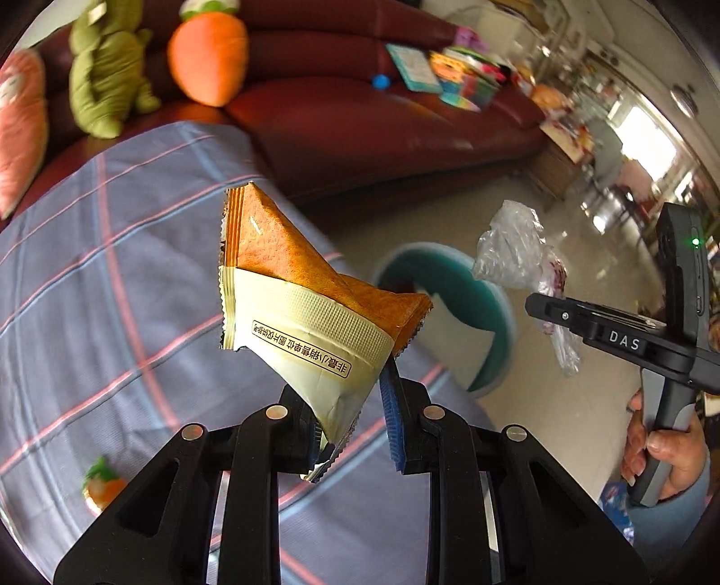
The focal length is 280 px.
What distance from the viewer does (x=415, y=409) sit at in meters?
0.080

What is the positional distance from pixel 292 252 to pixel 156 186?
0.316 metres

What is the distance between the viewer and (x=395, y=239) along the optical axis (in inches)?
38.76

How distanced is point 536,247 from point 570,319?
5.9cm

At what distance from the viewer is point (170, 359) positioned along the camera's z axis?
18.2cm

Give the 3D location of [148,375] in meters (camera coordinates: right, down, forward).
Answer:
(-0.164, 0.066, 0.170)

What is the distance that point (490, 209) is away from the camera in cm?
126.9

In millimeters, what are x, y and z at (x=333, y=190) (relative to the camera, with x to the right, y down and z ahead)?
(-42, -228, 585)

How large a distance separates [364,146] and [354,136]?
0.034 m

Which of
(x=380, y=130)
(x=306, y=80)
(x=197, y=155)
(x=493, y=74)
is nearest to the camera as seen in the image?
(x=197, y=155)

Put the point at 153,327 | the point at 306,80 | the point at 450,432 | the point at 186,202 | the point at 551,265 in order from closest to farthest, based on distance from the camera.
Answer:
the point at 450,432
the point at 551,265
the point at 153,327
the point at 186,202
the point at 306,80

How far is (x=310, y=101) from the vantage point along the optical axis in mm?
624

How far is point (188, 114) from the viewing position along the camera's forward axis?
51.3 cm

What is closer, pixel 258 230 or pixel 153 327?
pixel 258 230

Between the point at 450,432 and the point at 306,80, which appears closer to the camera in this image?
the point at 450,432

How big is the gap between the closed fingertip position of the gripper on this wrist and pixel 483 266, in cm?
11.4

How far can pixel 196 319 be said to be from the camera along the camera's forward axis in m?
0.205

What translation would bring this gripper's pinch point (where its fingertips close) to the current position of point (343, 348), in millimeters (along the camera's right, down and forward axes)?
(-3, -17, -43)

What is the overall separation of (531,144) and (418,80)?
72.3 cm

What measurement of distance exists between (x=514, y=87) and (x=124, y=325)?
79.84 inches

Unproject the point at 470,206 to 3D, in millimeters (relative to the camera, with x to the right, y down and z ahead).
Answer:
(580, -427, 1233)

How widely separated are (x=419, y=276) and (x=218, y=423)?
1.187ft

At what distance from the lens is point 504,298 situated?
37.2 centimetres

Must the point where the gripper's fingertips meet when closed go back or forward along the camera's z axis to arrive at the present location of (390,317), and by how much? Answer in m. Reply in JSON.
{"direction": "back", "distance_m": 0.024}

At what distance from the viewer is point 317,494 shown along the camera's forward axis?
15.8 cm

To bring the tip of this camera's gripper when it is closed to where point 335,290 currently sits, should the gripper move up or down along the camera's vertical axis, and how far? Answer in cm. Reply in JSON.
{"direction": "up", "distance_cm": 3.6}

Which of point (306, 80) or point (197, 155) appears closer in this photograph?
point (197, 155)
